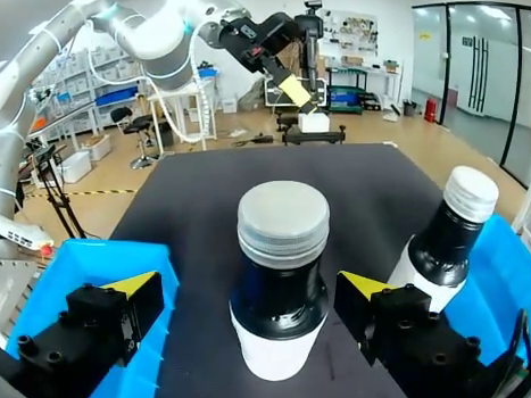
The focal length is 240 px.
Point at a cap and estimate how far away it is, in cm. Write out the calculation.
Pixel: (284, 213)
Opposite edges: (238, 225), (328, 225)
Apparent size = 328 - 238 = 90 px
Real size: about 3.7 cm
Depth = focal length * real size / apparent size = 240 * 3.7 / 90 = 9.9 cm
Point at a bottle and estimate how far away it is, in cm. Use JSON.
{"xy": [433, 264], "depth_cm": 13.1}
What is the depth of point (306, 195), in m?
0.105
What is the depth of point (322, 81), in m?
3.265
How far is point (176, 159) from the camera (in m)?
0.608
